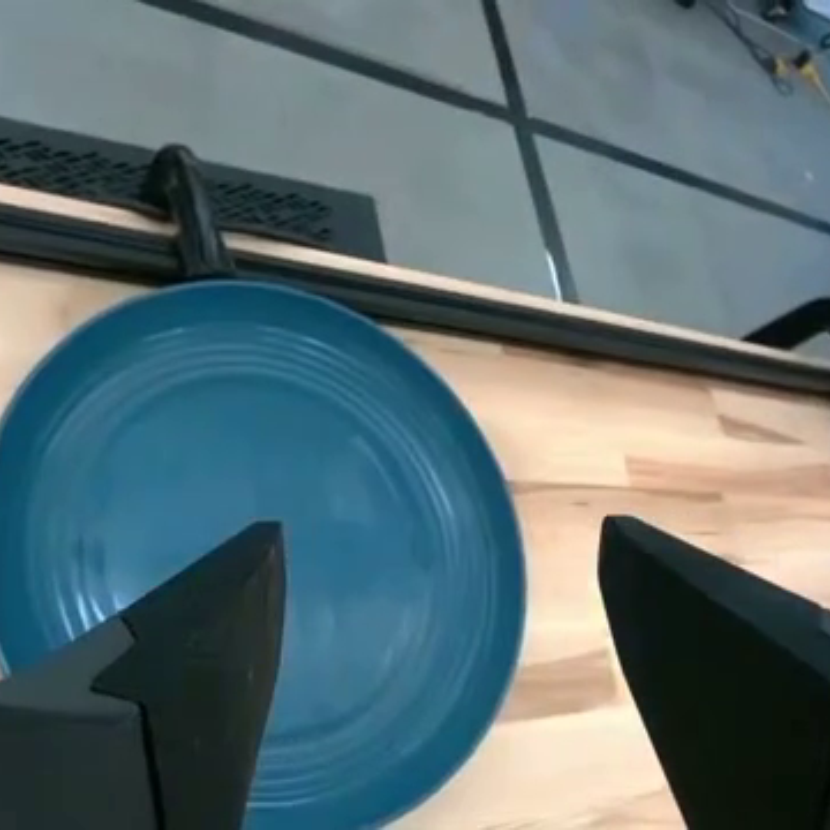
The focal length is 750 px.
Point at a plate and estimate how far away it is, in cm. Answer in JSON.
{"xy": [224, 406], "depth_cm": 36.8}
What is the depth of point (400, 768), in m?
0.323
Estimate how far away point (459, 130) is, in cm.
204.4
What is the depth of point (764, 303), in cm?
249.3
